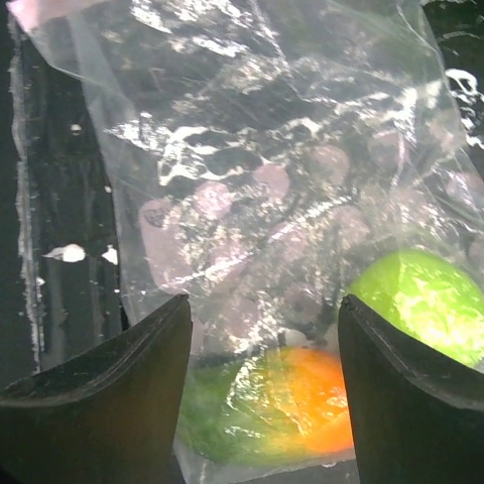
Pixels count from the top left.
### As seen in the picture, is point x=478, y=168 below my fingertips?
No

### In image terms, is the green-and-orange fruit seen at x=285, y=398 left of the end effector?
No

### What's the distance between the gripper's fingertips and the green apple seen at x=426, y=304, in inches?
3.7 in

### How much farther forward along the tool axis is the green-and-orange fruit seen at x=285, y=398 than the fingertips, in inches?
0.2 in

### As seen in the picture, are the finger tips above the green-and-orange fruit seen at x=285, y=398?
Yes

